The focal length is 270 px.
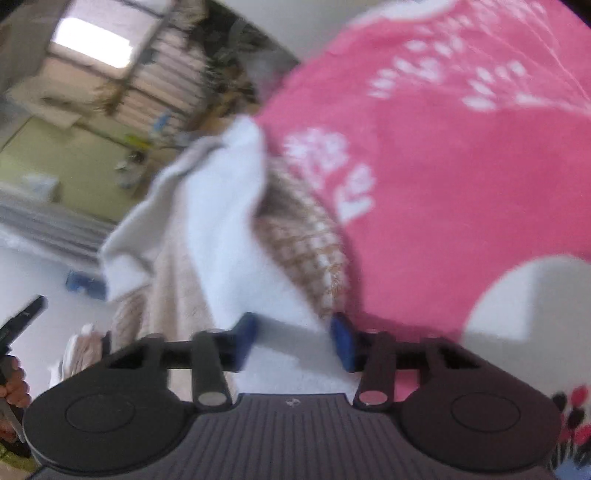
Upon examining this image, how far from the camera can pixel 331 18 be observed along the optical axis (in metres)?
0.832

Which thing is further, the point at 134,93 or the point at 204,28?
the point at 134,93

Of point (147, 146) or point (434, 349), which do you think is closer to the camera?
point (434, 349)

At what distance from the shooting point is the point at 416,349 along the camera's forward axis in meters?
0.082

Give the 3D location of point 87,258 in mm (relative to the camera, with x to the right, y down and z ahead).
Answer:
(-1265, 23, 1315)

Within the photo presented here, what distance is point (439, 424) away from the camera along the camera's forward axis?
0.148ft

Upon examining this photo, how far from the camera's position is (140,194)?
183.5 centimetres

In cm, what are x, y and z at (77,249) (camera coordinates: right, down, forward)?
(-132.8, -3.0, 127.7)

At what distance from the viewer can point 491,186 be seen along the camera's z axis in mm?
136

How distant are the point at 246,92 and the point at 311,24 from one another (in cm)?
78.5

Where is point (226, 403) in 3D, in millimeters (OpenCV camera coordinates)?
(-16, 34, 56)

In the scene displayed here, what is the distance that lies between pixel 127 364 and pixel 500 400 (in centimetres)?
10.6

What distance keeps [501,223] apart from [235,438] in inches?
6.38

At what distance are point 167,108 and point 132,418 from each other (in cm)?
312.7

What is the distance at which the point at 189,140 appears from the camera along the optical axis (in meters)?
2.397

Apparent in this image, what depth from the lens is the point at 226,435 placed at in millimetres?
45

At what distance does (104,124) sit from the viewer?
1886 mm

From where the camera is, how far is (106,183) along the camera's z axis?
1.646m

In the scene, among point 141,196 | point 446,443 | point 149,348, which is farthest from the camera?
point 141,196

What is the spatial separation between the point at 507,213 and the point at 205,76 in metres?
1.806

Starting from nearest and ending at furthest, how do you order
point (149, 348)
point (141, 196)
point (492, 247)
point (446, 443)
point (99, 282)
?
point (446, 443) → point (149, 348) → point (492, 247) → point (99, 282) → point (141, 196)

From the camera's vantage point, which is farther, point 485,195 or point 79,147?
point 79,147

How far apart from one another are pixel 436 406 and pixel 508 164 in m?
0.156
